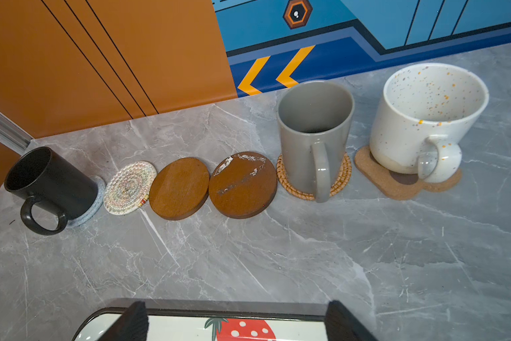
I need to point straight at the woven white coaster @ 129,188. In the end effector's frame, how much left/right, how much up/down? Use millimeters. left by 195 and down by 102
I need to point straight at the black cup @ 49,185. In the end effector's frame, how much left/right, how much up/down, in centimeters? left by 29 and down by 7
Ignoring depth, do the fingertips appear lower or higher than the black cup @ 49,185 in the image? lower
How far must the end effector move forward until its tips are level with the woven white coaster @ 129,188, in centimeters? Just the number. 30
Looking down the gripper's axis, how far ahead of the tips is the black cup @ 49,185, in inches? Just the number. 10
